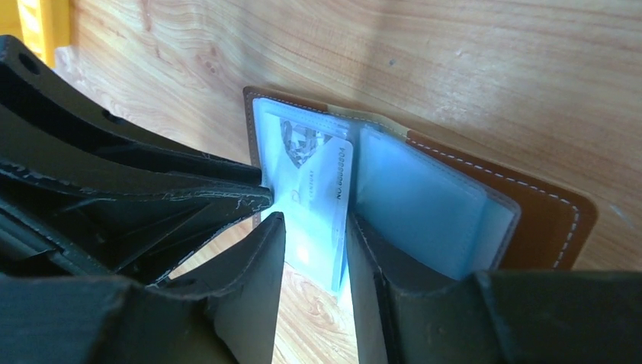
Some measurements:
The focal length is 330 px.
**How far is the spot at pixel (345, 229) from me, looking through this camera in mm?**
149

**depth from camera for the spot at pixel (603, 88)
I need it in mm.**
86

**How far is the spot at pixel (412, 286) to the spot at pixel (603, 88) in mm?**
74

**Checking: how far is the spot at pixel (222, 69) from my camera right now in mm?**
196

**Find the depth of the spot at pixel (503, 295). I need it in mm.**
33

**Which one is more in the foreground, the spot at pixel (412, 286) or the spot at pixel (139, 236)?**
spot at pixel (412, 286)

